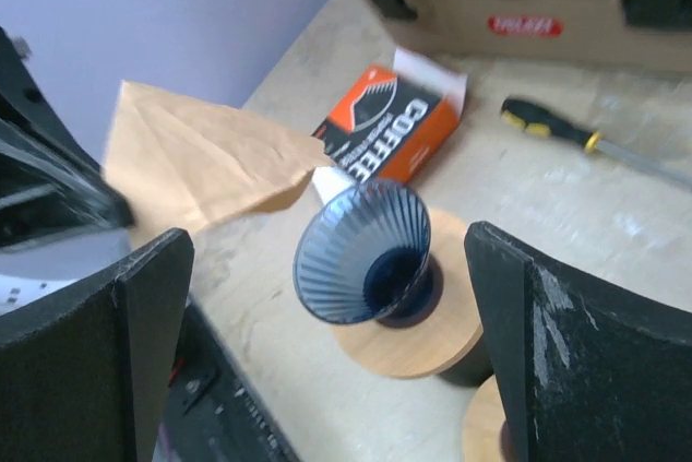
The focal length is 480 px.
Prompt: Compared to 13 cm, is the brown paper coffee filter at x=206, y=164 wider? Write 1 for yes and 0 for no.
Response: 0

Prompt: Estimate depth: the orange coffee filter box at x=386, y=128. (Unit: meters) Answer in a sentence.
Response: From the lens, the orange coffee filter box at x=386, y=128 is about 0.534 m away.

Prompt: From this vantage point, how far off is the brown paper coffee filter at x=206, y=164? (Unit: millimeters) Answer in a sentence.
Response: The brown paper coffee filter at x=206, y=164 has a depth from the camera of 205 mm.

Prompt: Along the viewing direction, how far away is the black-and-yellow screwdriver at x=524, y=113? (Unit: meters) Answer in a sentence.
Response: Along the camera's viewing axis, the black-and-yellow screwdriver at x=524, y=113 is 0.473 m out.

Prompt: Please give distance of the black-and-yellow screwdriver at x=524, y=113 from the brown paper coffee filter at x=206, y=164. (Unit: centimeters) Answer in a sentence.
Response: The direct distance between the black-and-yellow screwdriver at x=524, y=113 and the brown paper coffee filter at x=206, y=164 works out to 37.4 cm.

